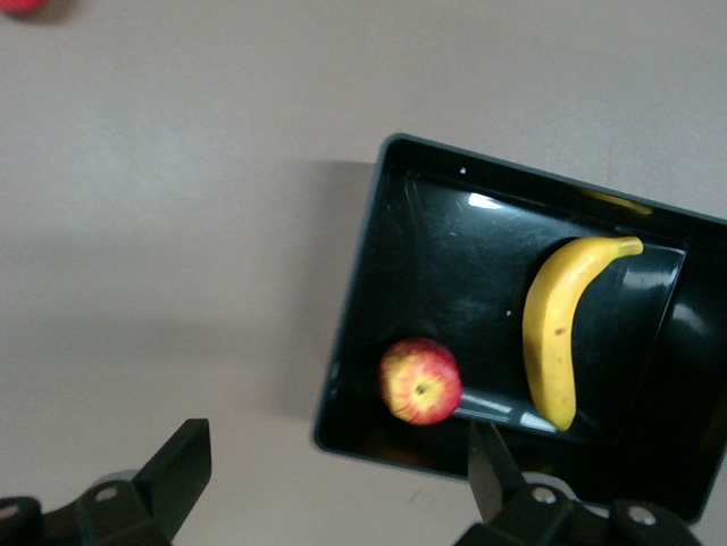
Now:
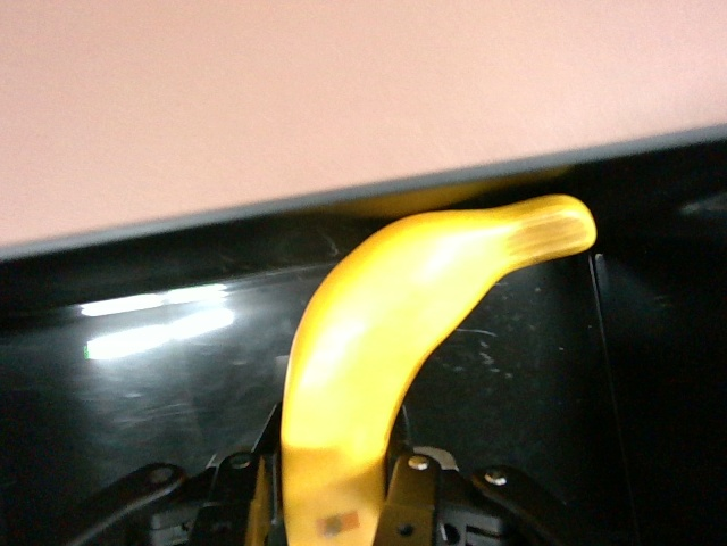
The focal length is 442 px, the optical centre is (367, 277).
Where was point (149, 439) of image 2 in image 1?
[445, 250]
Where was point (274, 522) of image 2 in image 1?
on the gripper
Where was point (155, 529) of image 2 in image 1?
on the gripper
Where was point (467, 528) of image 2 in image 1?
on the gripper
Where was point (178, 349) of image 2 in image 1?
[475, 211]
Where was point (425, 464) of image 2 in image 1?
on the gripper
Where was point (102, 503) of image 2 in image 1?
on the gripper
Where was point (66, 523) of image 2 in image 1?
on the gripper
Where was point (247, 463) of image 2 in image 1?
on the gripper
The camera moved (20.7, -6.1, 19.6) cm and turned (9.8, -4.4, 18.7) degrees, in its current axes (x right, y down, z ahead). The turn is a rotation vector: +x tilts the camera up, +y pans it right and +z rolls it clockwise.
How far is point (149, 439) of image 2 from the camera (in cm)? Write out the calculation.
Same point in image 1: (445, 250)
Lens distortion: small
Corrected for the turn = (445, 250) rotated by (-9.8, 4.4, -18.7) degrees = (479, 295)
Parallax in x = 479 − 149 = 330 px
Pixels from centre = 479 − 367 = 112 px
Depth = (focal length × move right − pixels from centre × move ahead) / parallax = (442 × 20.7 − 112 × 19.6) / 330 = (9149.4 − 2195.2) / 330 = 6954.2 / 330 = 21.1 cm
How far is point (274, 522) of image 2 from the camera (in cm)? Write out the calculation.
Same point in image 1: it moves with the camera, so can't triangulate
Estimated depth ≈ 12.7 cm
